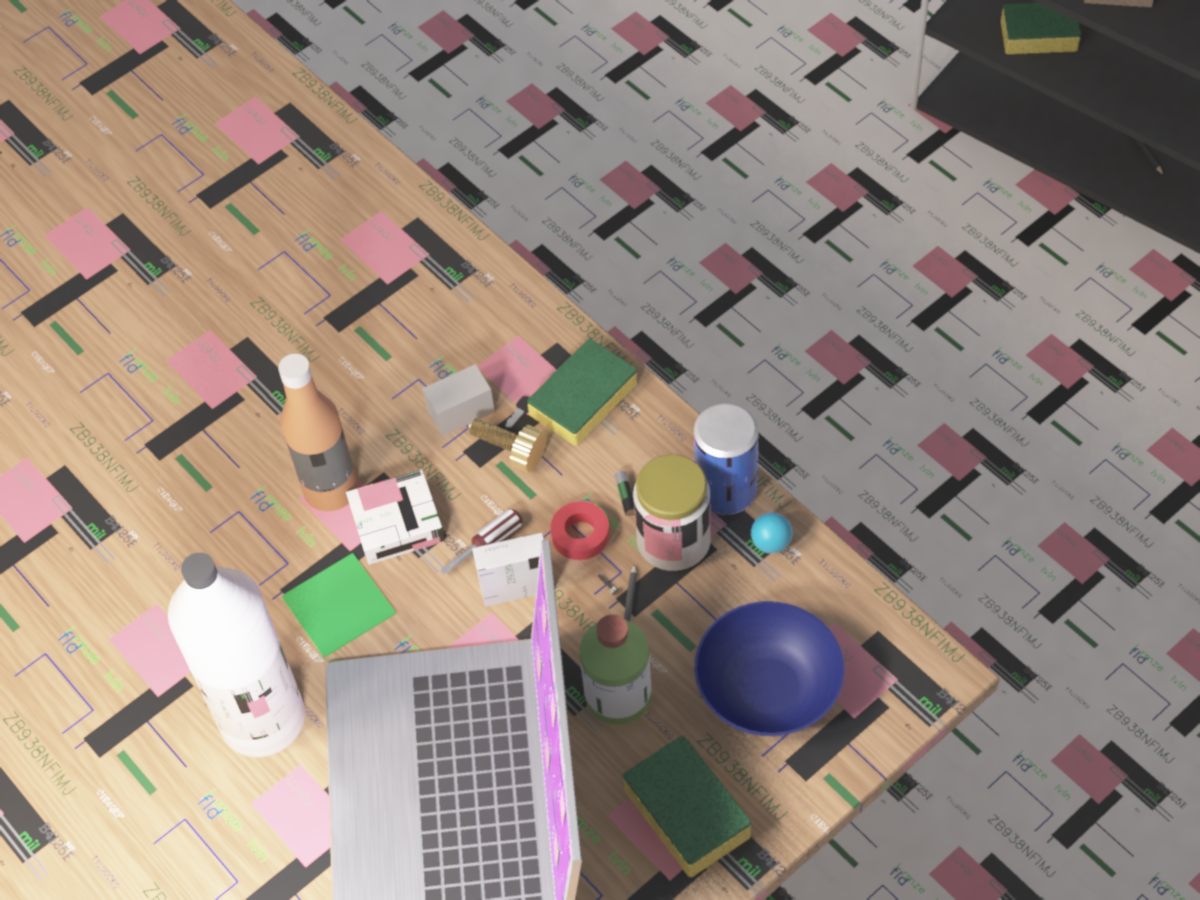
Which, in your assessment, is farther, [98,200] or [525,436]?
[98,200]

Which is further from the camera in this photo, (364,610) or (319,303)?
(319,303)

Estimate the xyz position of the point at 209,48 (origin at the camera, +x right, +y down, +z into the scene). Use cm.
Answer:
(-49.2, -50.6, 264.5)

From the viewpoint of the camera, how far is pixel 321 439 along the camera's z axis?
215.3 centimetres

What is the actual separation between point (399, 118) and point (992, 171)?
1013mm

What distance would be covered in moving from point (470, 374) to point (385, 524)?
20.0 cm

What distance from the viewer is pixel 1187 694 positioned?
9.727 ft

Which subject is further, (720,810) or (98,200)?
(98,200)

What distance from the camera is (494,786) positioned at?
6.795ft

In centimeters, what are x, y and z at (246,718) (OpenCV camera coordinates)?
(-34.3, 26.1, 203.9)

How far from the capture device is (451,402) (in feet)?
7.482

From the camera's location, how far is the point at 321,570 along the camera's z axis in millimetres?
2227

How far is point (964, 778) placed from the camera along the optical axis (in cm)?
291.3

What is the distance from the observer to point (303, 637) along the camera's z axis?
7.169 feet

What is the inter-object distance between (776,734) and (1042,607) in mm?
1108

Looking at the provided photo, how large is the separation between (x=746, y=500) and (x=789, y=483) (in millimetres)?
971

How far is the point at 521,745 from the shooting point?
6.864ft

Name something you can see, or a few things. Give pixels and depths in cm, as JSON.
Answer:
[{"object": "key", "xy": [519, 411], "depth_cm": 232.1}, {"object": "box", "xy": [508, 569], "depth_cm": 214.1}]
